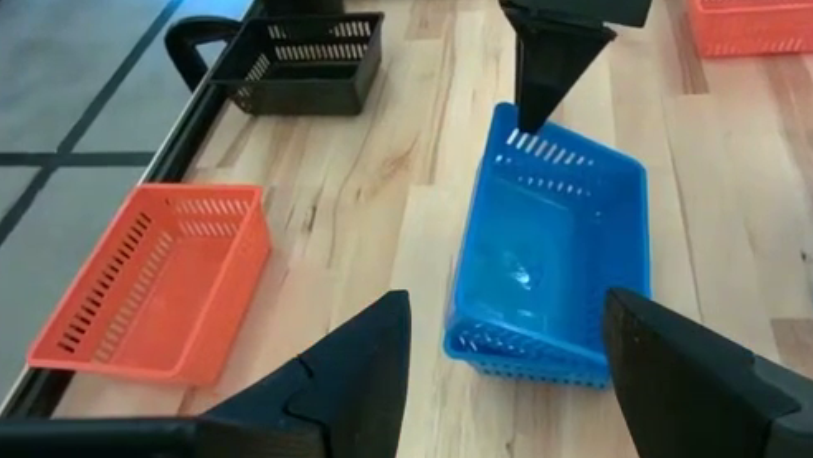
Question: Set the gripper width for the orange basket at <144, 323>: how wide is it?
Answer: 4.7 inches

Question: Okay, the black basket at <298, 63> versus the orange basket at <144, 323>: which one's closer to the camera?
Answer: the orange basket

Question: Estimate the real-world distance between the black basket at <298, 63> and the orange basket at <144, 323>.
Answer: 12.6 inches

